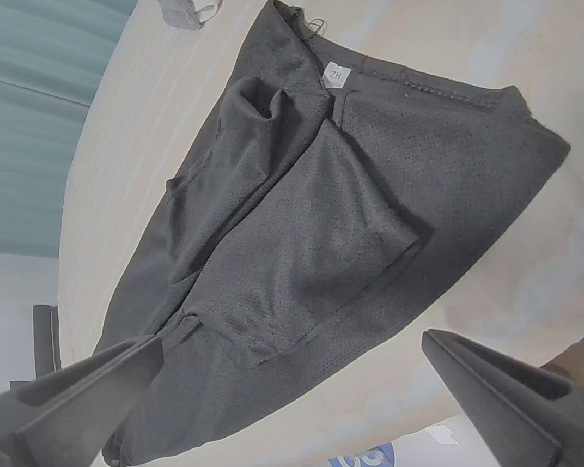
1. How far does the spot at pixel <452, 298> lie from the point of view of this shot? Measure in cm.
Around 10.2 cm.
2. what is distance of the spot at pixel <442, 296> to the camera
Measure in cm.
That's 10.4 cm.
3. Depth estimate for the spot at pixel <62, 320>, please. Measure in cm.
Somewhere near 86.7 cm.
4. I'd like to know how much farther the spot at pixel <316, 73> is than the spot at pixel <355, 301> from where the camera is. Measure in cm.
The spot at pixel <316, 73> sits 2.8 cm further back.
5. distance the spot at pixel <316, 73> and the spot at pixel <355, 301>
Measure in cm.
12.6 cm or so.
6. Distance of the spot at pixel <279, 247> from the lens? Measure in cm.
Looks like 14.9 cm.
